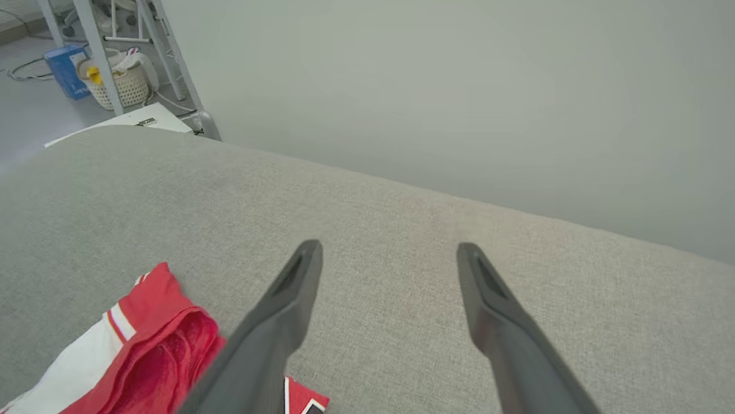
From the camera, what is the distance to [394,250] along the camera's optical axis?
34.1cm

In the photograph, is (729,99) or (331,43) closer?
(729,99)

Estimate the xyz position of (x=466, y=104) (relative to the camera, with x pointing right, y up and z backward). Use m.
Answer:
(0.134, 0.139, -0.461)

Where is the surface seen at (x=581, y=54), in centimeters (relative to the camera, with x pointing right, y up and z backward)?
(23.8, 16.9, -37.2)

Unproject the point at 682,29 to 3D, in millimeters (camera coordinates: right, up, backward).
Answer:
(315, 178, -323)

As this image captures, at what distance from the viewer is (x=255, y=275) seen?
32.3 centimetres

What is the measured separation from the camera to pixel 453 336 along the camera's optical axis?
0.274 m

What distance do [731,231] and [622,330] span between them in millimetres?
316

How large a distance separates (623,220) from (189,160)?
0.614 m

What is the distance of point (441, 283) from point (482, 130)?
10.16 inches

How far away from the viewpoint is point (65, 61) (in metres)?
1.299

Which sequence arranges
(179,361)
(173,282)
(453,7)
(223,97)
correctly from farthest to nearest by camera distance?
(223,97)
(453,7)
(173,282)
(179,361)

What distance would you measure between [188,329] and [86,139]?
45.4 cm

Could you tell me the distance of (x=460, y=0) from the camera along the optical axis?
0.388m

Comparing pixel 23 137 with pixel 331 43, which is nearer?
pixel 331 43

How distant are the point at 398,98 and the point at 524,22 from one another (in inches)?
7.24

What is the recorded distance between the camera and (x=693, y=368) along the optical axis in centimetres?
25.3

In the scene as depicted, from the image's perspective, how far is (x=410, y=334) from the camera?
0.276 m

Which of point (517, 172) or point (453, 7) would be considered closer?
point (453, 7)

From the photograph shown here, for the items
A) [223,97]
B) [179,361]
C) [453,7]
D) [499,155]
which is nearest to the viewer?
[179,361]

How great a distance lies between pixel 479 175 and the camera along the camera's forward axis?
1.701ft

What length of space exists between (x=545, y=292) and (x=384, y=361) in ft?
0.531

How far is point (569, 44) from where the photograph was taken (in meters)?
0.371
